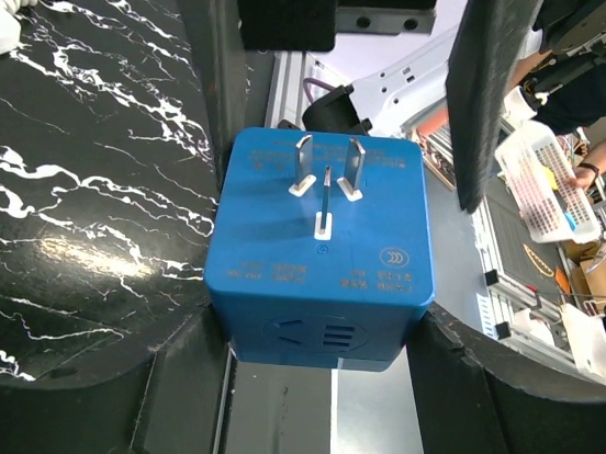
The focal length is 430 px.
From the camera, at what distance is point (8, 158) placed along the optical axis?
15.02 inches

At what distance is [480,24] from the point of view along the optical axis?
13.2cm

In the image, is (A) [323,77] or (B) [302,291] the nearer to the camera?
(B) [302,291]

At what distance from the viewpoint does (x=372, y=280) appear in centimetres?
10.8

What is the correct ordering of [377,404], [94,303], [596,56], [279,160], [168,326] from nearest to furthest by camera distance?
1. [168,326]
2. [279,160]
3. [94,303]
4. [377,404]
5. [596,56]

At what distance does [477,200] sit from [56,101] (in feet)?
1.433

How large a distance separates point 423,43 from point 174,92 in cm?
44.5

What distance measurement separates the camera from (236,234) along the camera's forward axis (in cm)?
11.4

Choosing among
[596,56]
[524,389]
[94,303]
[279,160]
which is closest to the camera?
[524,389]

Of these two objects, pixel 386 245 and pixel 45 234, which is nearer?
pixel 386 245

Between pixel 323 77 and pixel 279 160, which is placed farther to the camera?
pixel 323 77

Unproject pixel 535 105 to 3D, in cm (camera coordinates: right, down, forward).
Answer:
(72.9, -38.1, 131.4)

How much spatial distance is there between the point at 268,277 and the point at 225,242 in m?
0.015

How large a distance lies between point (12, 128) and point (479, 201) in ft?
1.365

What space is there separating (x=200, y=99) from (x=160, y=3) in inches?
6.26

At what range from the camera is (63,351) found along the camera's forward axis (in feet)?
1.107

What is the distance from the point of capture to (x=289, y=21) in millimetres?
174

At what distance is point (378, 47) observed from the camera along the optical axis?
769 millimetres

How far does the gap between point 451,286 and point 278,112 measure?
0.412m

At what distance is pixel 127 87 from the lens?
499 mm

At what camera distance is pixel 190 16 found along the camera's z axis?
13.0cm

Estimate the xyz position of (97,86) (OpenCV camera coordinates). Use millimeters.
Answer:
(-221, -151, 473)

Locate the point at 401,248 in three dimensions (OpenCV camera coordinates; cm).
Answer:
(2.6, 0.6, 11.3)
